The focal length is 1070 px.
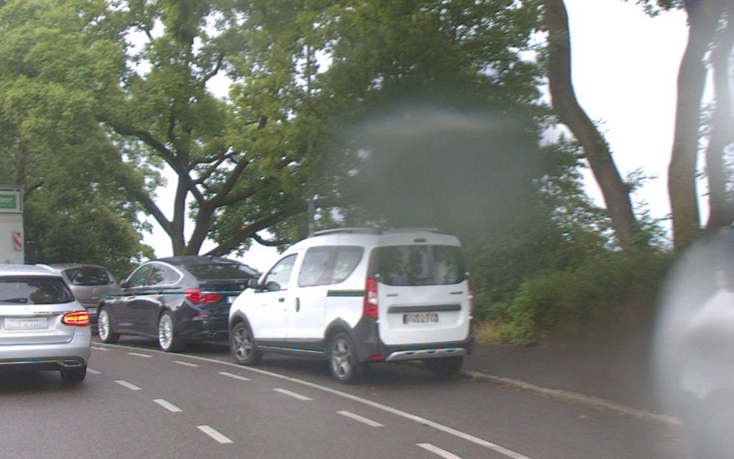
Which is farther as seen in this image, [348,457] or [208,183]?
[208,183]

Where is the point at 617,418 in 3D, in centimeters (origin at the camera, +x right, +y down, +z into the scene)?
(239, 173, 1028)

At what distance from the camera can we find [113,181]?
30471mm

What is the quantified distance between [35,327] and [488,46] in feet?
32.3

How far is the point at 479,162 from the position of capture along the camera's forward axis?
24009 millimetres

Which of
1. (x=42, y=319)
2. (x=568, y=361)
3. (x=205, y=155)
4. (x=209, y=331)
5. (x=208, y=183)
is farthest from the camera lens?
(x=208, y=183)

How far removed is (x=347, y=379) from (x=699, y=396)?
6.98 m

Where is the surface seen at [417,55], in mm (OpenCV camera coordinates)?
(908, -3003, 19506)

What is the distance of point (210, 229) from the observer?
30023 mm

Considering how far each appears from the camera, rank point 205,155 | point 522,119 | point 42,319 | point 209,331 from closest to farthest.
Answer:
point 42,319, point 209,331, point 522,119, point 205,155

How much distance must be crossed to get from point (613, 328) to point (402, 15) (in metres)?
7.93

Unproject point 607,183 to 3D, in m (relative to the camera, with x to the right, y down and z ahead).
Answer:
(3.50, -0.63, 15.74)

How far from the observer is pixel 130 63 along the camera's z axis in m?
23.6

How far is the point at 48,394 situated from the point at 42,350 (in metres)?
0.85

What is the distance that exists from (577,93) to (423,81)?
3987 mm

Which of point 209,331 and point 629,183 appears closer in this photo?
point 629,183

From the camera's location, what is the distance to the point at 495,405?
36.8ft

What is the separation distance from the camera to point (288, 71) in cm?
2118

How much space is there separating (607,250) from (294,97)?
22.5ft

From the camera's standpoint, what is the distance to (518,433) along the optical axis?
9.45m

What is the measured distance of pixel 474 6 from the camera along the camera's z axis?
62.3 ft

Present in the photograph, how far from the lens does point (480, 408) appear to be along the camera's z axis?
11.0m

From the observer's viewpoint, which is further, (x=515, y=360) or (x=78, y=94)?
(x=78, y=94)
